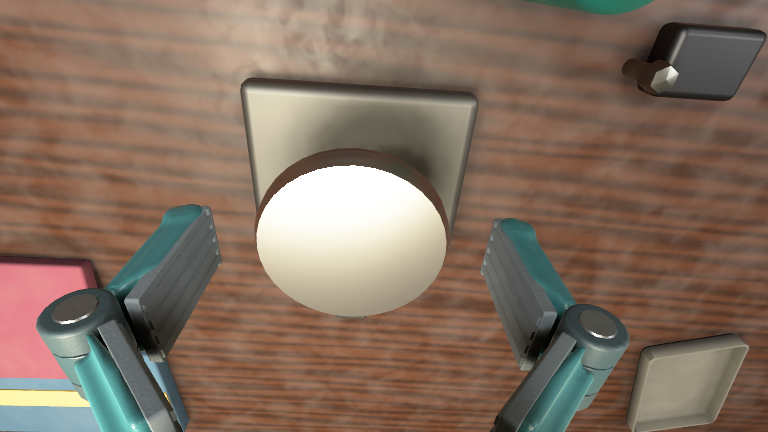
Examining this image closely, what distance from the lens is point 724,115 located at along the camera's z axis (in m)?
0.38

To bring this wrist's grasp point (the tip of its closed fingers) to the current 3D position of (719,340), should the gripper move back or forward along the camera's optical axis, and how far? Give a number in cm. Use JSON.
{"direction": "forward", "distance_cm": 41.9}

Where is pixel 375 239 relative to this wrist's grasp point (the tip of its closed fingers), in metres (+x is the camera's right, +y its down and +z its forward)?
(0.004, 0.009, 0.142)

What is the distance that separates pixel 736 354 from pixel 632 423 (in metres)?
0.20

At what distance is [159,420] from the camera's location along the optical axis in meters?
0.07

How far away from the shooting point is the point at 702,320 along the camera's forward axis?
0.55 m

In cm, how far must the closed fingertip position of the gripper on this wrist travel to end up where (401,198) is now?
12.7

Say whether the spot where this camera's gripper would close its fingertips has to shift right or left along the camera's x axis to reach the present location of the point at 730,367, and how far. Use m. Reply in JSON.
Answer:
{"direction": "right", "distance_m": 0.552}

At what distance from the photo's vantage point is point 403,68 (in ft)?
1.15

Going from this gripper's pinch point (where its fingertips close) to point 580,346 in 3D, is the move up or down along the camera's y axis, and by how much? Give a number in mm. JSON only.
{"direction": "down", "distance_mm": 22}

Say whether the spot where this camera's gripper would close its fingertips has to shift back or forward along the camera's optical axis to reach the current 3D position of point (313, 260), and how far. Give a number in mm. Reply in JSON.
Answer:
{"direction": "forward", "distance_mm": 152}

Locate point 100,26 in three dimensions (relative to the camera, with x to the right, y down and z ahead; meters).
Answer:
(-0.246, -0.164, 0.325)

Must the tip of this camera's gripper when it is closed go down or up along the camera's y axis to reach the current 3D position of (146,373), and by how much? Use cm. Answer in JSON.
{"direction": "down", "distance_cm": 2.3}

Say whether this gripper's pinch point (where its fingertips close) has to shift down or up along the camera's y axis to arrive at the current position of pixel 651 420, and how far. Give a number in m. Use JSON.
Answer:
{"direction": "down", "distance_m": 0.362}

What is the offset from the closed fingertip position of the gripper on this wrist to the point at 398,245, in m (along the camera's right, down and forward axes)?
(0.022, 0.014, 0.146)

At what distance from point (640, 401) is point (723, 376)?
0.14m

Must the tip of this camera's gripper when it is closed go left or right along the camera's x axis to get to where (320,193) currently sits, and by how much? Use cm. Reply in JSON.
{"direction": "left", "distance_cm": 3.3}

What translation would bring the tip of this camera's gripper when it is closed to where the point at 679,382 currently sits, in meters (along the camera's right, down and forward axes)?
(0.503, 0.269, 0.489)

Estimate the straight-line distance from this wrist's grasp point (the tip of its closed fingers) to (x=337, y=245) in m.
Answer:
0.15

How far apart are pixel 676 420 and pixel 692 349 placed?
0.22 m
